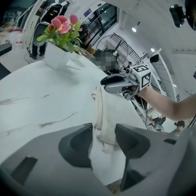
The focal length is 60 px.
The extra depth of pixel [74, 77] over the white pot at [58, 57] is 71 mm.
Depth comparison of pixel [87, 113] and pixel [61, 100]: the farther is pixel [87, 113].
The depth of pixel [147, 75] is 157 mm.
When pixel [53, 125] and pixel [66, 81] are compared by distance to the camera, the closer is pixel [53, 125].
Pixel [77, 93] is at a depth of 161 mm.
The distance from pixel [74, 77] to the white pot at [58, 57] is 85 mm.
